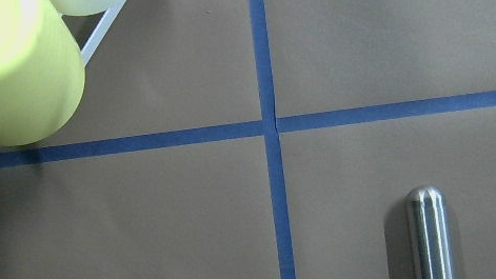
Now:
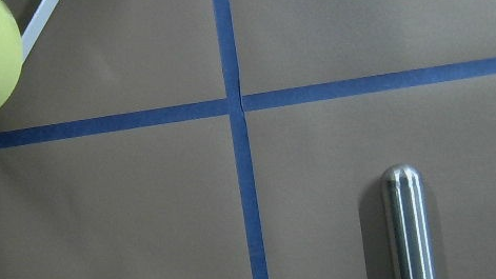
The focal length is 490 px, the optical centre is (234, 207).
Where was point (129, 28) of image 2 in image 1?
[173, 54]
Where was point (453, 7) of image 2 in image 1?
[476, 41]
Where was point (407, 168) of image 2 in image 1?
[431, 190]
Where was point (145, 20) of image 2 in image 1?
[189, 46]
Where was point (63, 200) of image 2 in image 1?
[107, 211]
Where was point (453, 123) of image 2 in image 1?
[474, 148]
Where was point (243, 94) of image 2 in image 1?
[278, 116]
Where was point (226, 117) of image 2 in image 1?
[262, 137]
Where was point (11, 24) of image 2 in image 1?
[78, 53]
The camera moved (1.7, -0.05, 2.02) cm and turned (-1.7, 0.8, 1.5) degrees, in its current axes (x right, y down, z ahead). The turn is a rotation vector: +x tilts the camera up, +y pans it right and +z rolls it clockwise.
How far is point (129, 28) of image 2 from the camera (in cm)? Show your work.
Match in image 1: (173, 54)
Lens distortion: small
Without the rotation = (173, 54) rotated by (1.7, -0.8, -1.5) degrees = (161, 39)
Shift in x = 161 - 129 = 32 px
Pixels from centre = 161 - 234 = -73 px
Depth = (focal length · move right - pixels from centre · move ahead) / shift = (490 · 1.7 - (-73) · 2.02) / 32 = (833 - (-147.46)) / 32 = 980.46 / 32 = 30.6 cm
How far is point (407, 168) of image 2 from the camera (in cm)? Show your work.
Match in image 1: (431, 190)
Lens distortion: small
Without the rotation = (431, 190) rotated by (1.7, -0.8, -1.5) degrees = (423, 171)
Shift in x = 423 - 407 = 16 px
Pixels from centre = 423 - 234 = 189 px
Depth = (focal length · move right - pixels from centre · move ahead) / shift = (490 · 1.7 - 189 · 2.02) / 16 = (833 - 381.78) / 16 = 451.22 / 16 = 28.2 cm
